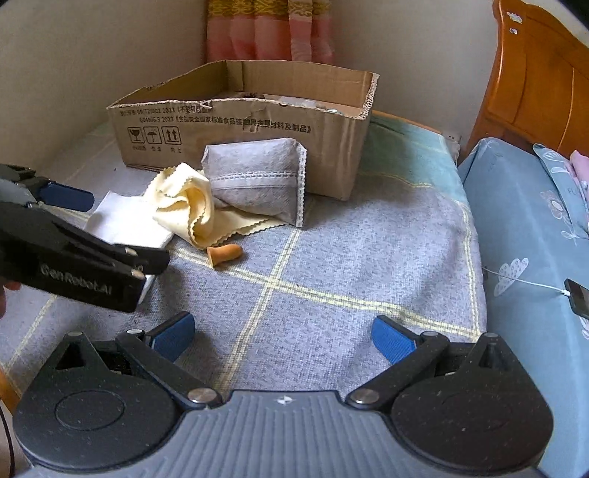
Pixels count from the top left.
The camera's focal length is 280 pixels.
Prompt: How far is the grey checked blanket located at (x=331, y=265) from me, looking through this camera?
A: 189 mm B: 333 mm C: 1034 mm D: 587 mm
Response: A

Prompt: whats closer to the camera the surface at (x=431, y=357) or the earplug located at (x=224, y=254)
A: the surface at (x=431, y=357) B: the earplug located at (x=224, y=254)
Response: A

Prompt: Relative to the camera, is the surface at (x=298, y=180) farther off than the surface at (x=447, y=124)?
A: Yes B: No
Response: B

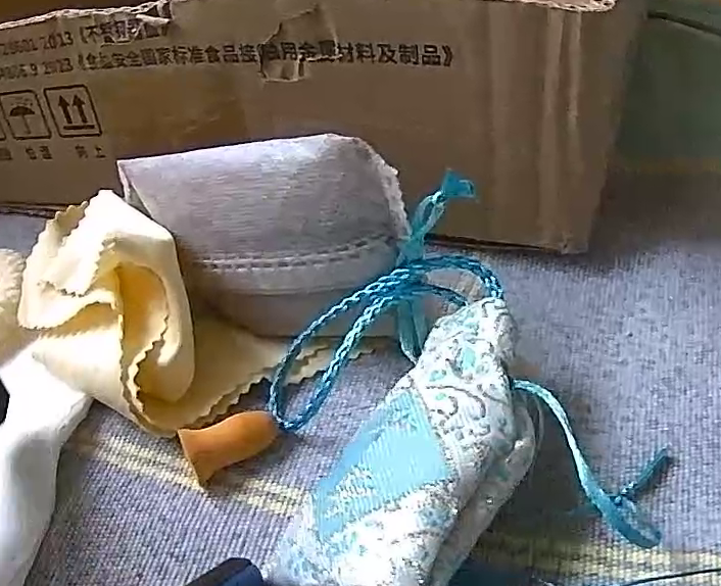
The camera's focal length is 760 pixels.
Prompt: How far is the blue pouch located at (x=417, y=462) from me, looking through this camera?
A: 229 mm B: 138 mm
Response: B

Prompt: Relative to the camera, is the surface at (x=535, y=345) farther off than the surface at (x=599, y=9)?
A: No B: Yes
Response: B

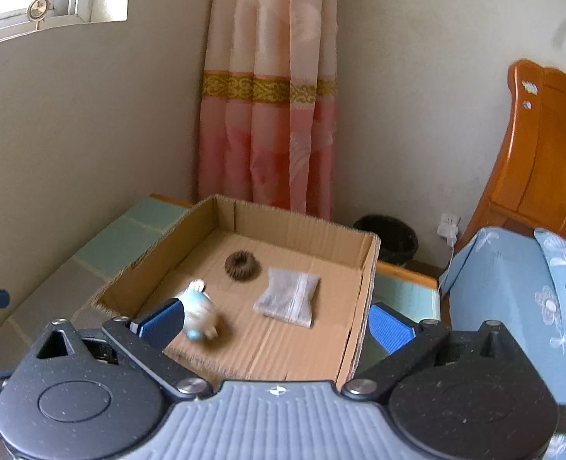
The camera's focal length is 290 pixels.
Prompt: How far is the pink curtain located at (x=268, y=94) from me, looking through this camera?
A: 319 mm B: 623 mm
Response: B

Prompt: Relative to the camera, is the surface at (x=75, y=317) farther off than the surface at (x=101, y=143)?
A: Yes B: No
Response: B

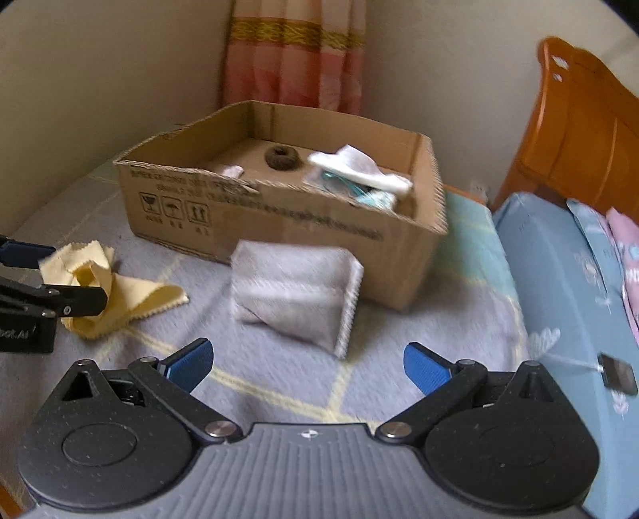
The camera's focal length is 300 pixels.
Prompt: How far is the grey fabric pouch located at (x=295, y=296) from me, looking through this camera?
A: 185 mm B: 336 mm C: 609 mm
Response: A

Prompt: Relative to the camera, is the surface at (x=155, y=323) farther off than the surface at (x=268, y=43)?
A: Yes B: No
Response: B

